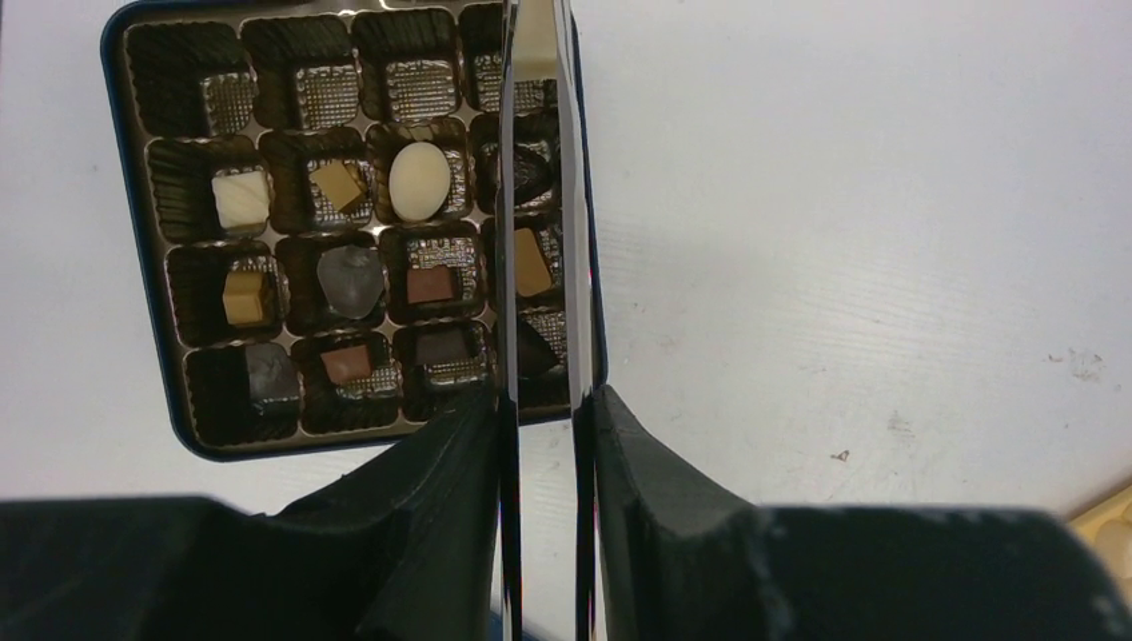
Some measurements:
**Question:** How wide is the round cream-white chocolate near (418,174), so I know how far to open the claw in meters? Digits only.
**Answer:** 0.027

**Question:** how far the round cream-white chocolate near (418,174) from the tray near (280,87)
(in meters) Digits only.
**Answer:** 0.072

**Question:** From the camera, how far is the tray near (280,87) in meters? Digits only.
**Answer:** 0.257

